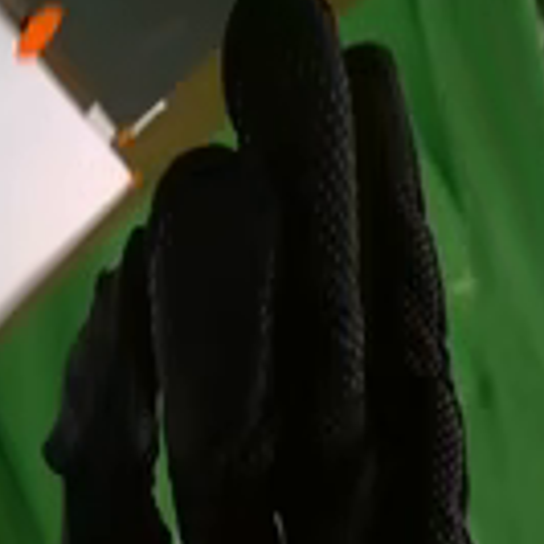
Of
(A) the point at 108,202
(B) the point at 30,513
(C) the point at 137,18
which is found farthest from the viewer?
(B) the point at 30,513

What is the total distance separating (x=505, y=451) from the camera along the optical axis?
55.13 inches

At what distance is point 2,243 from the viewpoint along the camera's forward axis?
30.8cm

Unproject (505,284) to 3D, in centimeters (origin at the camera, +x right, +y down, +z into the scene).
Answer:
(70.5, 2.2, 138.5)

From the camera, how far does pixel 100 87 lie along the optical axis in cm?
26.6

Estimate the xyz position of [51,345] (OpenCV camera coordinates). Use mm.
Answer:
(-621, 118, 1298)

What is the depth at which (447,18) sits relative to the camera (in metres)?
1.338

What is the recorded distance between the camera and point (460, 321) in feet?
4.547

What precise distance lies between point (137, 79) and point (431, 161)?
3.948 ft

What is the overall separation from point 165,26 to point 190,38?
1.32 inches

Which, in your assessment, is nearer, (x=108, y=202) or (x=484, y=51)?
(x=108, y=202)

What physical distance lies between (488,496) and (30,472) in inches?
53.47

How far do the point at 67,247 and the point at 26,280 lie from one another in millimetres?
36

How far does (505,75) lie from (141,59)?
1.340 metres

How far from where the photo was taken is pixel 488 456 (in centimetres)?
139.9

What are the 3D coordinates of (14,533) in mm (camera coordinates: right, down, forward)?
(-714, 408, 1252)

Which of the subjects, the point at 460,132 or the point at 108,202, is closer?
the point at 108,202

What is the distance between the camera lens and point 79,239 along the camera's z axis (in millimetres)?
416

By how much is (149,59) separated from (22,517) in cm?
124.0

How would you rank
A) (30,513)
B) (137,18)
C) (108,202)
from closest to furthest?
(137,18) < (108,202) < (30,513)

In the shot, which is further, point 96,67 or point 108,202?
point 108,202

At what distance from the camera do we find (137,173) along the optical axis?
40.9cm

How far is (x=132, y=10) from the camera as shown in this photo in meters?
0.240
